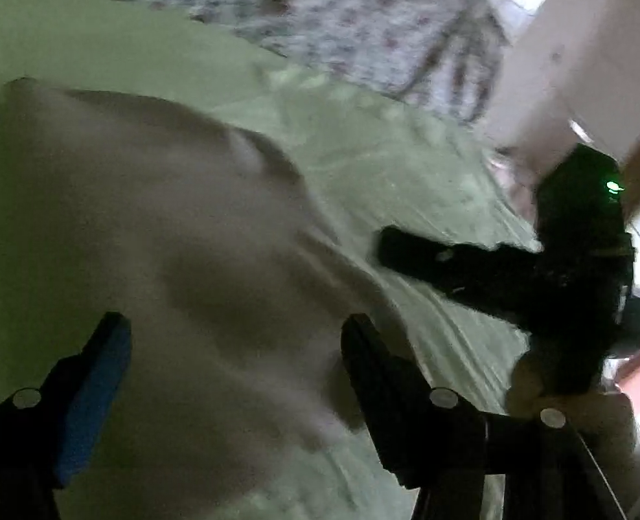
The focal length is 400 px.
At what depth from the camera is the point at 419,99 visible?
0.862 metres

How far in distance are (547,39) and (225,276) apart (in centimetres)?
162.3

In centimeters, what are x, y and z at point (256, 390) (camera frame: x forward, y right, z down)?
(19.6, -3.0, 6.7)

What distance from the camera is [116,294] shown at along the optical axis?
169 mm

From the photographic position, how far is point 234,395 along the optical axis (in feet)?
0.613

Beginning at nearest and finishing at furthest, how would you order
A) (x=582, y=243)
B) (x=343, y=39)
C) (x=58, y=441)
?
(x=58, y=441)
(x=582, y=243)
(x=343, y=39)

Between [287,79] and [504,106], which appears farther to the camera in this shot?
[504,106]

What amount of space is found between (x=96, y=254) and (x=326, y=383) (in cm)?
14.5

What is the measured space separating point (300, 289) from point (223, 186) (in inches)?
3.37

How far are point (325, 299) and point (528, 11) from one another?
56.05 inches

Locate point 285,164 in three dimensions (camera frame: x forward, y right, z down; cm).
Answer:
(32.9, -2.8, -8.0)

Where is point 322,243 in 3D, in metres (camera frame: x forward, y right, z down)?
(0.283, 0.002, -0.011)

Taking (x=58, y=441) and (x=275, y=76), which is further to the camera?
(x=275, y=76)

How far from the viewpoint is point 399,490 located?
26.3 cm

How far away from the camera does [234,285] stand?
21.4 centimetres

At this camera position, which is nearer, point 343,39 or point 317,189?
point 317,189

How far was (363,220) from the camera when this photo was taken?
0.477 metres

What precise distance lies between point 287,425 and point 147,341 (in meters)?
0.083

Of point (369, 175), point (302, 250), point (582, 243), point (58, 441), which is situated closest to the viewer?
point (58, 441)

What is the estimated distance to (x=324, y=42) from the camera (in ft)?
2.123

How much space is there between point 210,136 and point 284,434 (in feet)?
0.728

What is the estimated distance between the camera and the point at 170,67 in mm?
407

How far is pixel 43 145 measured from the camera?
7.91 inches
